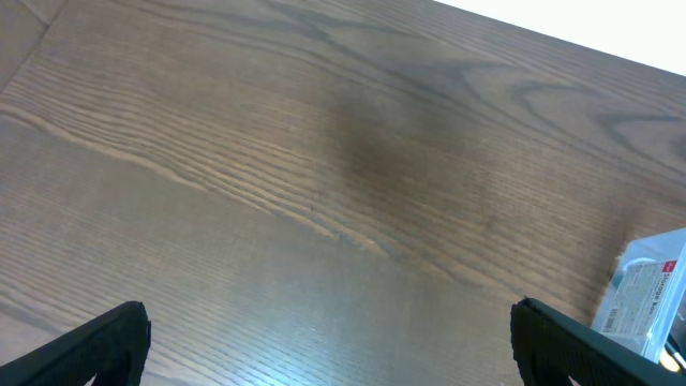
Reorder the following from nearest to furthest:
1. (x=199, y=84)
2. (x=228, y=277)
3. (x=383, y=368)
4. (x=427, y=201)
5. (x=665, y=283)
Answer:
(x=665, y=283) < (x=383, y=368) < (x=228, y=277) < (x=427, y=201) < (x=199, y=84)

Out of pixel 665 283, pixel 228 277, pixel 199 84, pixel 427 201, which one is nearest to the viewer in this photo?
pixel 665 283

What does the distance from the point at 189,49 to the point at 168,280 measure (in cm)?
29.4

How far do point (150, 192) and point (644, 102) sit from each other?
61.9 centimetres

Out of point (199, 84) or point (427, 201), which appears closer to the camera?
point (427, 201)

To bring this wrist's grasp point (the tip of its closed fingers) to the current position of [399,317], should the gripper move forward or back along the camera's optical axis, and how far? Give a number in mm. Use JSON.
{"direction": "forward", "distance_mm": 271}

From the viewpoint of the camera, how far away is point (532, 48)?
0.46 metres

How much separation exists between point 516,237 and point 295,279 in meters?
0.25

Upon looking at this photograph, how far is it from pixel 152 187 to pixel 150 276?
10.2cm

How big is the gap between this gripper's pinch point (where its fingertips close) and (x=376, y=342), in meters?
0.29

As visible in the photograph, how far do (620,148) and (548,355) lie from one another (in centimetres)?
46.1

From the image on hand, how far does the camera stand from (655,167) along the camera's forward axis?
0.41 metres

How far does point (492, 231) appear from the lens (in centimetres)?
39.2

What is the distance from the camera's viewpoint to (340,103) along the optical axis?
0.43 m

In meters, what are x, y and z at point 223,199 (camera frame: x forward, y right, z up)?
(0.400, -0.140, -0.007)

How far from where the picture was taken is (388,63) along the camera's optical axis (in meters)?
0.45

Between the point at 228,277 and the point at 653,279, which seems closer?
the point at 653,279

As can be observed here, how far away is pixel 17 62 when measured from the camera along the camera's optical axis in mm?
444

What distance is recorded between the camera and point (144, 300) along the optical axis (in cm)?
36.9

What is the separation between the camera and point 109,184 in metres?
0.40

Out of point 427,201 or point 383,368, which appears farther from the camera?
point 427,201

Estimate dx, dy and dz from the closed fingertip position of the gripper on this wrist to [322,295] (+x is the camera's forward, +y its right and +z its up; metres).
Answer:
(0.277, -0.024, -0.075)

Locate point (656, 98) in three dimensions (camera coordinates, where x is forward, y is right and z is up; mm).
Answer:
(440, 397, 123)

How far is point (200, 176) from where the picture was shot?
0.41m

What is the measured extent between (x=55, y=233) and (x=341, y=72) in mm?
383

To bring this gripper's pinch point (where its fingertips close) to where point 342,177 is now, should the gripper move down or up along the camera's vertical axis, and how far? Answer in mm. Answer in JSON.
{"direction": "up", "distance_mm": 53}

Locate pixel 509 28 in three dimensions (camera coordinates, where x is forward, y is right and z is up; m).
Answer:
(0.466, 0.222, 0.224)
